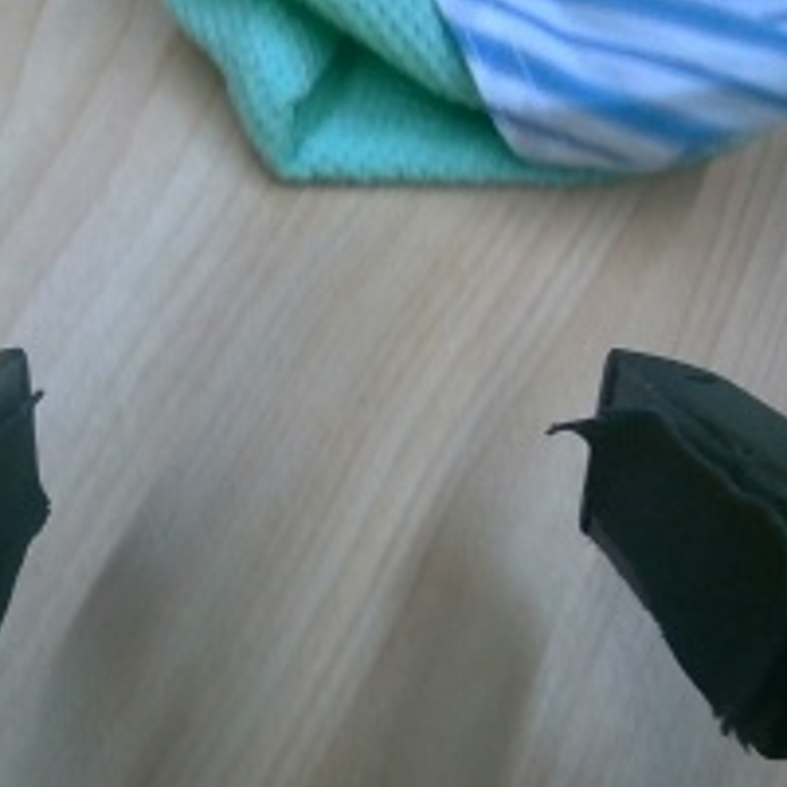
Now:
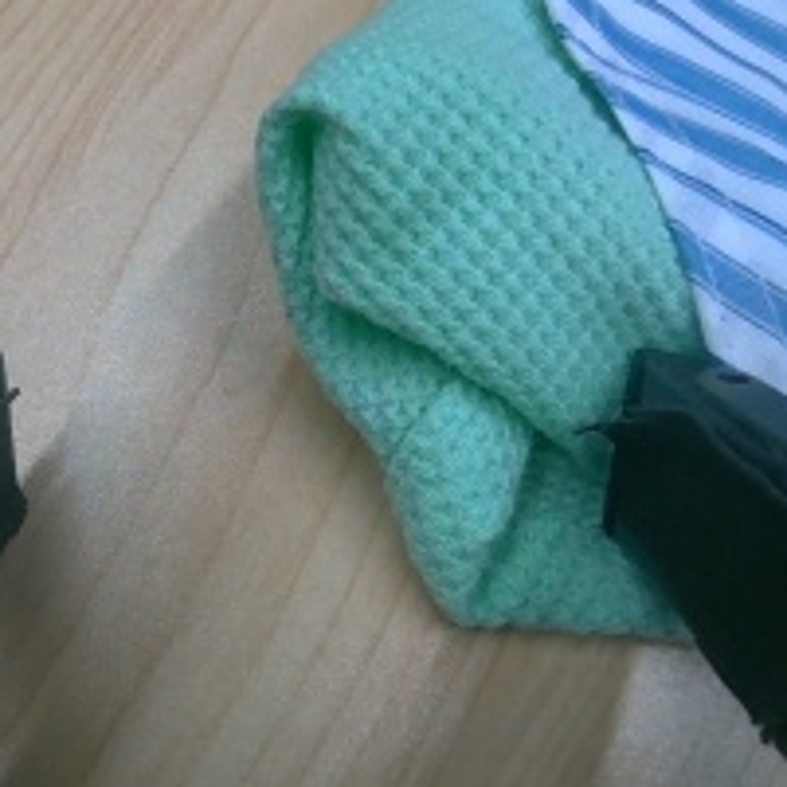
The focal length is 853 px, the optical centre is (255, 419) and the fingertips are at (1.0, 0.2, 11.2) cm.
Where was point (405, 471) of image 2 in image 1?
[236, 67]
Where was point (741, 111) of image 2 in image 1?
out of view
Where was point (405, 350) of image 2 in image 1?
out of view
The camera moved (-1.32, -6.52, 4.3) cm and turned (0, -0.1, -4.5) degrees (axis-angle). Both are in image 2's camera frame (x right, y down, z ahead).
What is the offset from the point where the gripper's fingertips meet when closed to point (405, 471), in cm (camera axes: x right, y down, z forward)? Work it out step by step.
Same point in image 1: (236, 67)
Lens distortion: small
Without the rotation = (236, 67) rotated by (0, 0.1, 4.5) degrees = (265, 67)
Parallax in y = 67 - 471 = -404 px
Pixels from centre = 67 - 419 = -352 px
Depth = (focal length · move down - pixels from centre · move ahead) / parallax = (853 · (-6.52) - (-352) · 4.3) / (-404) = (-5561.56 - (-1513.6)) / (-404) = -4047.96 / (-404) = 10.0 cm
Right of the camera = (x - centre x) · depth / focal length = (405 - 255) · 10.0 / 853 = 1.8 cm
Down from the camera = (y - centre y) · depth / focal length = (471 - 419) · 10.0 / 853 = 0.6 cm
From the fingertips = (right, down, depth) - fingertips = (1.8, 0.6, 10.0) - (1.0, 0.2, 11.2) = (0.8, 0.4, -1.2) cm
Between the fingers? yes
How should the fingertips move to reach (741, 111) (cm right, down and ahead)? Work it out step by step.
Same point in image 1: out of view, so can't triangulate
Depth by eye ≈ 11.0 cm
Right of the camera = (x - centre x) · depth / focal length = (741 - 255) · 11.0 / 853 = 6.3 cm
Down from the camera = (y - centre y) · depth / focal length = (111 - 419) · 11.0 / 853 = -4.0 cm
From the fingertips = (right, down, depth) - fingertips = (6.3, -4.0, 11.0) - (1.0, 0.2, 11.2) = (5.3, -4.2, -0.2) cm
Between the fingers? no
